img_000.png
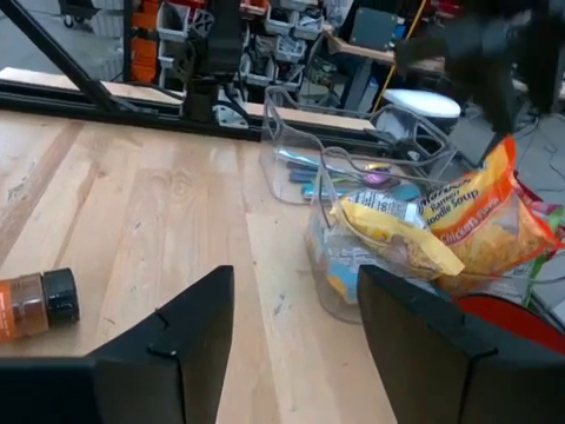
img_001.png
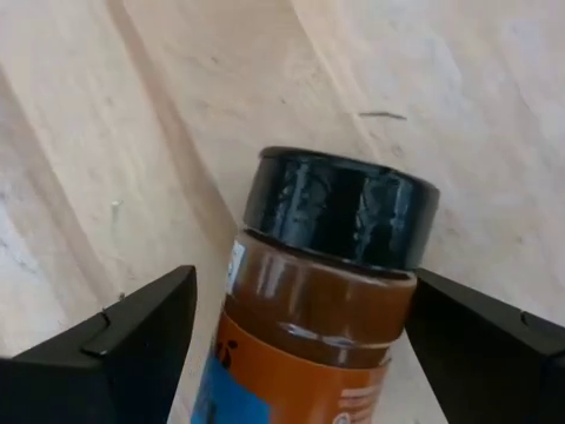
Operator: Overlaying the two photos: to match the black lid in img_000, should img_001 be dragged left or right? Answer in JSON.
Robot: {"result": "left"}
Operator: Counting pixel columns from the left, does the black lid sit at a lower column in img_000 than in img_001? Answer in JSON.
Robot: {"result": "yes"}
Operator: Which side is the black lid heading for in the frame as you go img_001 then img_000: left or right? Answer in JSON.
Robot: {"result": "left"}
